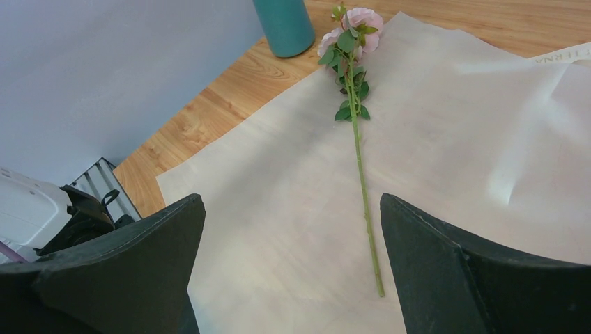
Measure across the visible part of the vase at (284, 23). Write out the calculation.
True size ~ 9.0 cm
Endpoints: (264, 31), (308, 15)
Size in pixels = sqrt((308 - 264)**2 + (31 - 15)**2) = 47 px
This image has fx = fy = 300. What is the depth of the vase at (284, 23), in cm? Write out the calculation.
Depth = focal length * true size / size in pixels = 300 * 9.0 / 47 = 57.4 cm
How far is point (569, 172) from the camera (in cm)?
31.0
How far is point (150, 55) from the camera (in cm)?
61.7
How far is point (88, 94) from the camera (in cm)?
57.9
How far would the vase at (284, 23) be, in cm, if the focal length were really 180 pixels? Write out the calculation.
Depth = focal length * true size / size in pixels = 180 * 9.0 / 47 = 34.5 cm
